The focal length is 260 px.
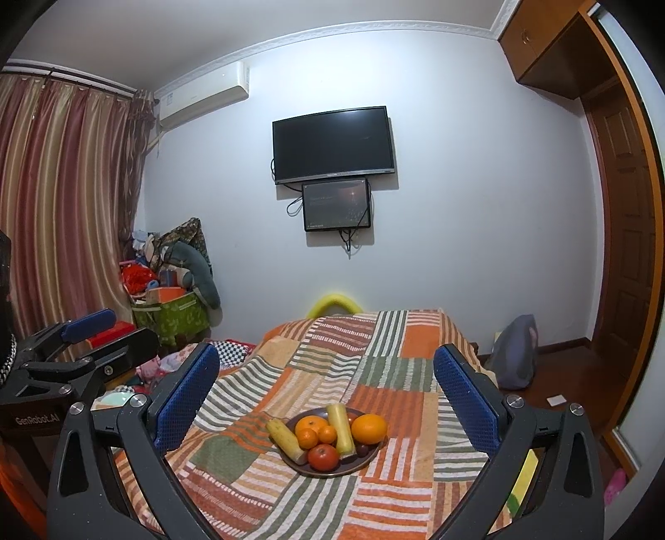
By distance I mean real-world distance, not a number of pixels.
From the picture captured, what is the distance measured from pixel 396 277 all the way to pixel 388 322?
716mm

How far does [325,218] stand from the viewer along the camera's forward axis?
1470 millimetres

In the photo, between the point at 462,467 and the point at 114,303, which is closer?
the point at 462,467

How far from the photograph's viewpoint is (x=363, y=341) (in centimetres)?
78.7

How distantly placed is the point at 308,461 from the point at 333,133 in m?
1.55

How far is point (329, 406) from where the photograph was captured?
1.429ft

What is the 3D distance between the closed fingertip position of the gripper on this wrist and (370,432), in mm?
348

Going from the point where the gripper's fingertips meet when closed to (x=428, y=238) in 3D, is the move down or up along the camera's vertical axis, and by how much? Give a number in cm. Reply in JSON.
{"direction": "up", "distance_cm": 25.9}

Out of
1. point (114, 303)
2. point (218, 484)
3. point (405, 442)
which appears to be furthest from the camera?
point (114, 303)

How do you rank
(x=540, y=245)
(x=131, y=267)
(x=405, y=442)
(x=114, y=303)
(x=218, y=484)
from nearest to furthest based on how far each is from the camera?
(x=218, y=484)
(x=405, y=442)
(x=540, y=245)
(x=114, y=303)
(x=131, y=267)

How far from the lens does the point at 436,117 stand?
1.28 m

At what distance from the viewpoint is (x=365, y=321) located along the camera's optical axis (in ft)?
2.89

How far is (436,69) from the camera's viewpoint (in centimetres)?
119.1

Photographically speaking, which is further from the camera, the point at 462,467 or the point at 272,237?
the point at 272,237

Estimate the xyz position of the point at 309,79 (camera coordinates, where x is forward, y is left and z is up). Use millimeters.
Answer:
(1390, 112, 1347)

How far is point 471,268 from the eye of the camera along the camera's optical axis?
4.638 feet

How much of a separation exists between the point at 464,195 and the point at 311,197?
0.94 meters

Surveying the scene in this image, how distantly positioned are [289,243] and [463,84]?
1636 mm

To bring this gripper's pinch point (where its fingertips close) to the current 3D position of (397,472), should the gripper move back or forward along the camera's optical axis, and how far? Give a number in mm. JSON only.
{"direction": "forward", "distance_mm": 195}

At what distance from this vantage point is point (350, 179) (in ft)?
4.63

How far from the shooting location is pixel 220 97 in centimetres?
145.5

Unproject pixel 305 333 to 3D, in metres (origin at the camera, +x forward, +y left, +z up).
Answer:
(0.815, 0.065, -0.188)

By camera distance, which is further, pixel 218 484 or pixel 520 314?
pixel 520 314

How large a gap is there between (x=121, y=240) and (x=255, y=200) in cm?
123.3

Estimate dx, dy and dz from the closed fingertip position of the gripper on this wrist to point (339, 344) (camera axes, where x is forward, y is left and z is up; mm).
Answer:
(643, -43, -177)

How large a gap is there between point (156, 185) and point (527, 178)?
2.85 m

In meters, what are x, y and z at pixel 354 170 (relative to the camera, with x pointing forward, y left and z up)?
(1.390, -0.169, 0.604)
